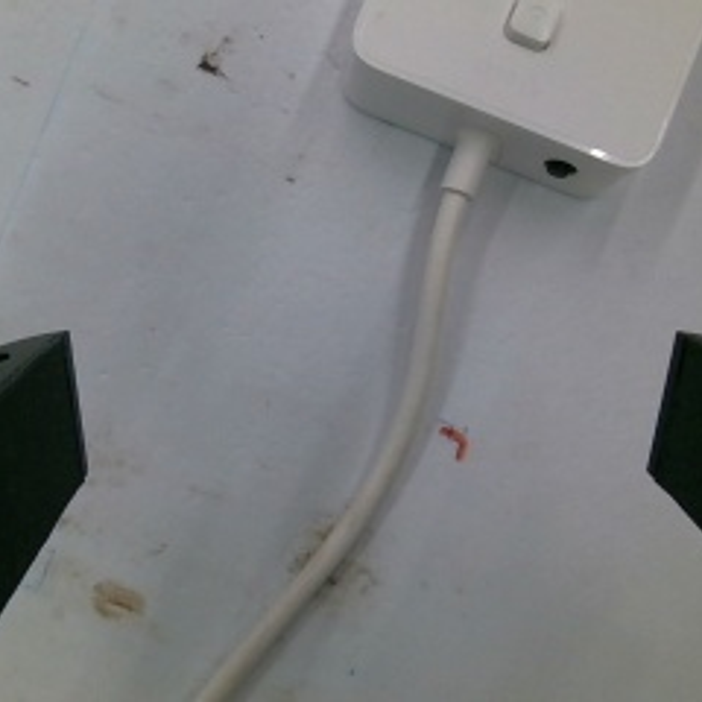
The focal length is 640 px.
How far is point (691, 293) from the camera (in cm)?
19.0
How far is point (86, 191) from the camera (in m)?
0.19
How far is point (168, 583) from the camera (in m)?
0.19
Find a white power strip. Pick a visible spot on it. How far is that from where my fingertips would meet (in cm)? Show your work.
Where the fingertips would meet: at (367, 387), depth ≈ 11.2 cm
White power strip: at (557, 74), depth ≈ 16.4 cm
Ahead = object depth - fingertip depth = 16.4 - 11.2 = 5.2 cm
Right of the fingertips ≈ 5.4 cm
Down from the fingertips ≈ -7.8 cm
Straight-line distance = √(ahead² + right² + down²) = √(5.2² + 5.4² + (-7.8)²) = 10.8 cm
